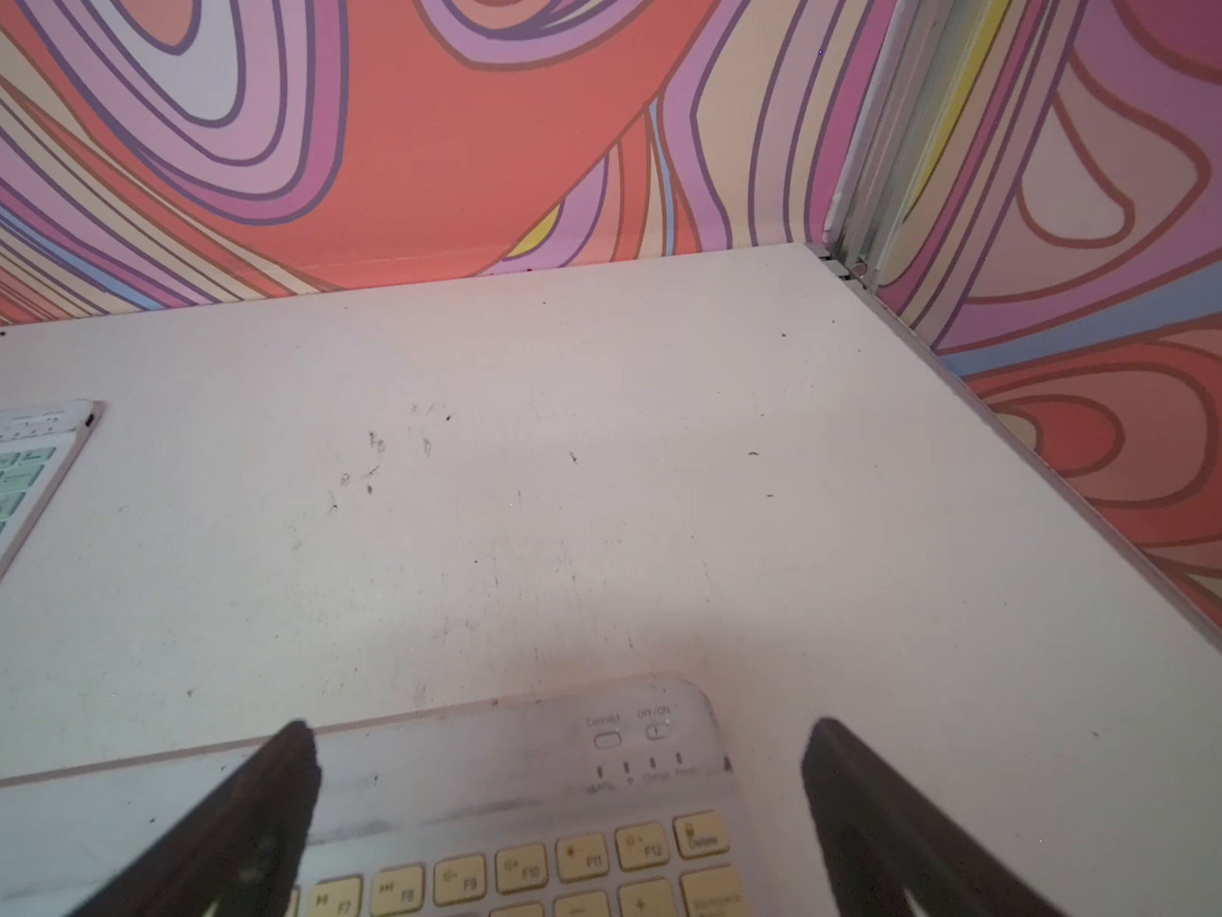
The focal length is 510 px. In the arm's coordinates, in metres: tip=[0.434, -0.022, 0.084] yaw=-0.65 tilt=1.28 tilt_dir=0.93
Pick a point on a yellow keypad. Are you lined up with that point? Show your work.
Yellow keypad: pixel (580, 851)
Spot straight below the gripper: (566, 849)
Error right in the picture ≈ 0.004 m
Error up in the picture ≈ -0.001 m
Picture right, in the arm's axes = (cos(yaw), sin(yaw)) = (cos(-0.65), sin(-0.65)) = (0.796, -0.605)
Picture up, in the arm's axes = (-sin(yaw), cos(yaw)) = (0.605, 0.796)
Move = error right · picture right + error up · picture up = 0.004 · (0.796, -0.605) + (-0.001) · (0.605, 0.796) = (0.003, -0.003) m
New position = tip + move = (0.434, -0.022) + (0.003, -0.003) = (0.437, -0.025) m
Distance to move = √(0.003² + (-0.003)²) = 0.004 m
Lined up (within 0.02 m)? 0.004 < 0.02, so yes
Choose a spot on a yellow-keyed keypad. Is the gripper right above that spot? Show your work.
Yellow-keyed keypad: pixel (518, 861)
Spot straight below the gripper: (566, 849)
Error right in the picture ≈ -0.013 m
Error up in the picture ≈ -0.003 m
Picture right, in the arm's axes = (cos(yaw), sin(yaw)) = (cos(-0.65), sin(-0.65)) = (0.796, -0.605)
Picture up, in the arm's axes = (-sin(yaw), cos(yaw)) = (0.605, 0.796)
Move = error right · picture right + error up · picture up = -0.013 · (0.796, -0.605) + (-0.003) · (0.605, 0.796) = (-0.012, 0.005) m
New position = tip + move = (0.434, -0.022) + (-0.012, 0.005) = (0.422, -0.017) m
Distance to move = √((-0.012)² + 0.005²) = 0.013 m
Lined up (within 0.02 m)? 0.013 < 0.02, so yes
